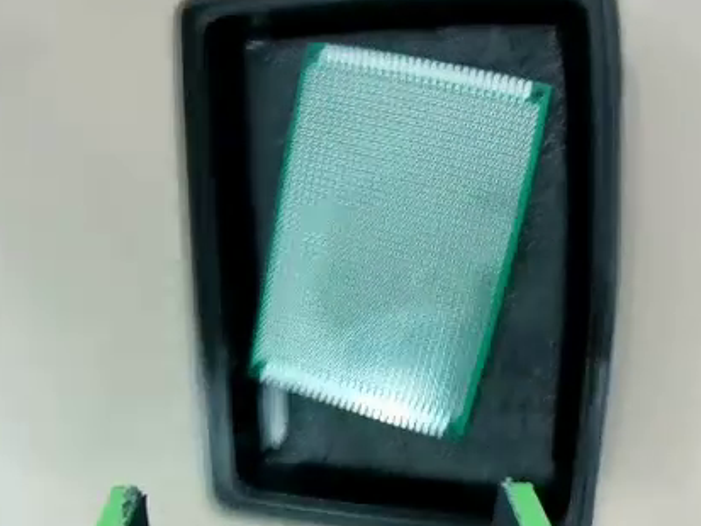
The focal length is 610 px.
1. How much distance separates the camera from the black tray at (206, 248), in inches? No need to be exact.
approx. 8in
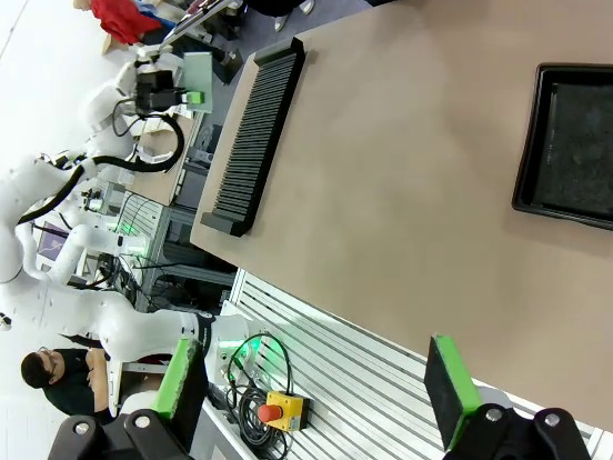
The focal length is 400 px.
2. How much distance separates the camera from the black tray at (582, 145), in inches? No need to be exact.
approx. 14in
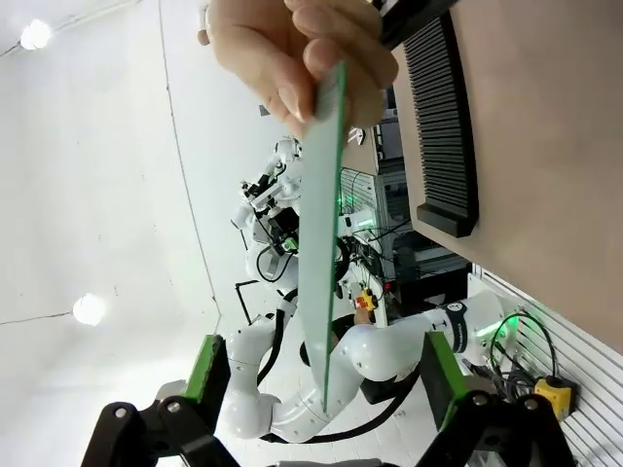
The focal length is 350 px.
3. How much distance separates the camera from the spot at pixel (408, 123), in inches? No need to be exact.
approx. 31in
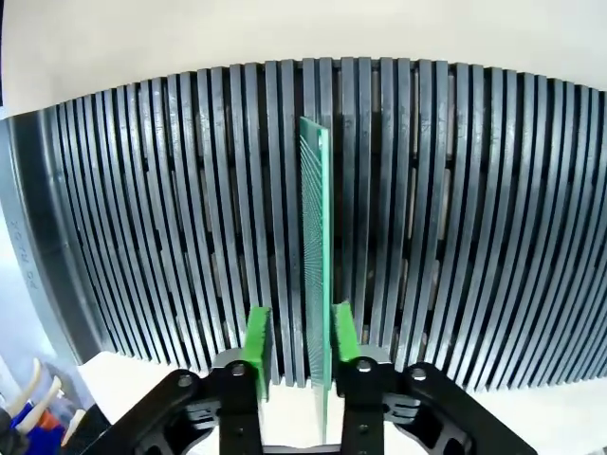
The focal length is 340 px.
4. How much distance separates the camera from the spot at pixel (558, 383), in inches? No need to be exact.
approx. 7in
